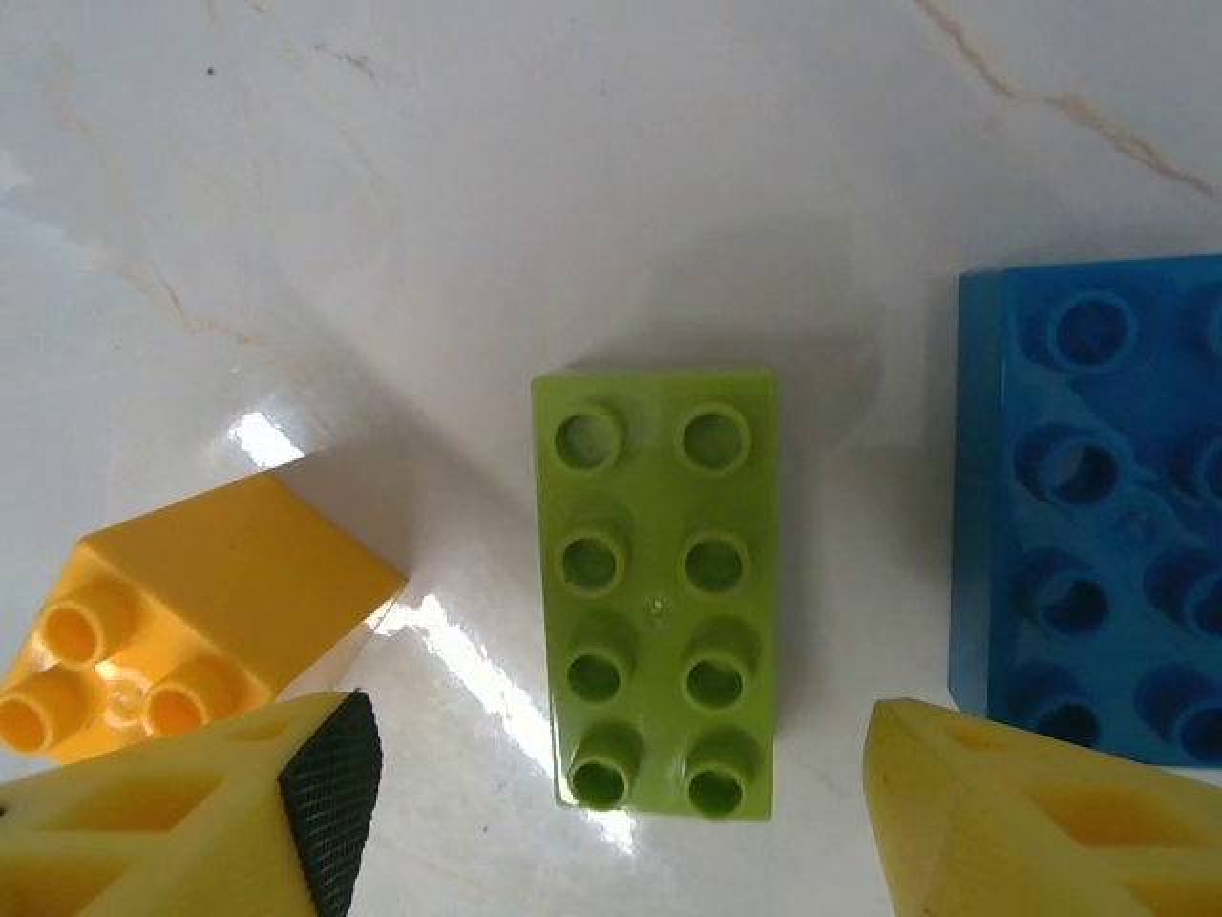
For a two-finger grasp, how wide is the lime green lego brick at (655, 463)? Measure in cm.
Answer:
3.1 centimetres
